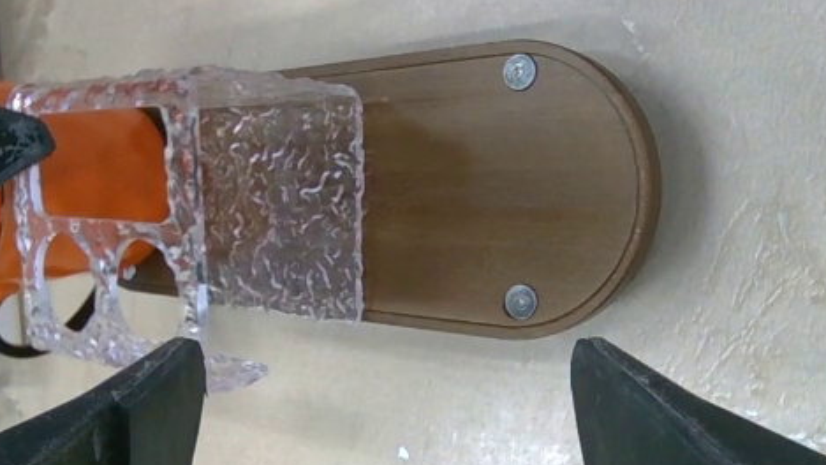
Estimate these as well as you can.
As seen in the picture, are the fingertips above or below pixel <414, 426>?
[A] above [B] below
[A] above
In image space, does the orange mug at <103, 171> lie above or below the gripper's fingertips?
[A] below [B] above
[B] above
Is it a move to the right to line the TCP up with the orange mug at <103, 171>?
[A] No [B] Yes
[A] No
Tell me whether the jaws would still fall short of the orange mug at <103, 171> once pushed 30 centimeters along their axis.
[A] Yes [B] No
[B] No
